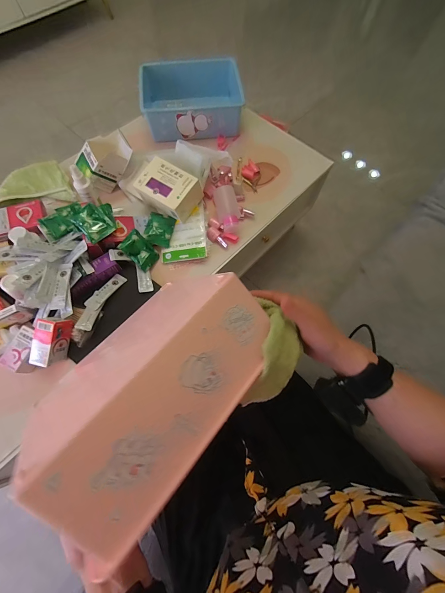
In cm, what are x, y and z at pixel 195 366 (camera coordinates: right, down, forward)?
(-2.8, 7.3, 27.4)

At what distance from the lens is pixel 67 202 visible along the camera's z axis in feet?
2.498

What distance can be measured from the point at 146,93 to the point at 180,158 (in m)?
0.395

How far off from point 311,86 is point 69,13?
1672mm

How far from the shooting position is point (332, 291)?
993mm

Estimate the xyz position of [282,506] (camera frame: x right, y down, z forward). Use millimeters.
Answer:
(77, 271, 340)

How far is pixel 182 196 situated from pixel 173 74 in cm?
56.8

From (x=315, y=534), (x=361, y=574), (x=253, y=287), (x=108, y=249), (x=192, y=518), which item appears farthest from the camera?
(x=253, y=287)

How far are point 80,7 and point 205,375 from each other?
2.700 m

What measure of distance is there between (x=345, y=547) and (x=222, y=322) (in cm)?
24.1

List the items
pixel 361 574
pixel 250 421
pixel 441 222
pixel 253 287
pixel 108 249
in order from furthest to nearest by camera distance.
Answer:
pixel 253 287 > pixel 441 222 > pixel 108 249 > pixel 250 421 > pixel 361 574

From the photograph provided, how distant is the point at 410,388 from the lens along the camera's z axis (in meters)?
0.321

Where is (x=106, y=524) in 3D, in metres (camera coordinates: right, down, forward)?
(-0.099, 0.193, 0.223)

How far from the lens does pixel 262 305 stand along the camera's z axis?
0.354m

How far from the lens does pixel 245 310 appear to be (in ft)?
1.029

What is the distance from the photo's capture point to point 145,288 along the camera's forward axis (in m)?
0.643

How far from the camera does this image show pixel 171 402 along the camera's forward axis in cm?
26.0

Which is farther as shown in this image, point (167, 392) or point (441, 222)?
point (441, 222)

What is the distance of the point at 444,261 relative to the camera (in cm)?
67.5

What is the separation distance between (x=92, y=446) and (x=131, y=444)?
0.111ft

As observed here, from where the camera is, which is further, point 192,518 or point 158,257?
point 158,257

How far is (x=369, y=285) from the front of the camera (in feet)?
2.048
